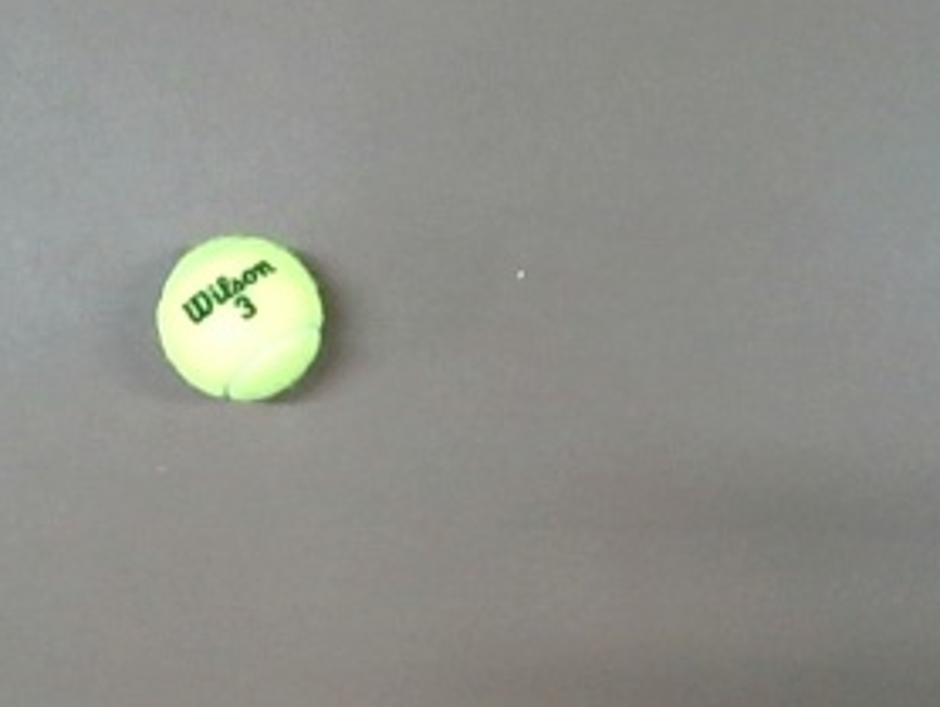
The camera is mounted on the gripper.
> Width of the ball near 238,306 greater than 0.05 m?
Yes
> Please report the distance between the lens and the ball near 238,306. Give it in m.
0.525 m
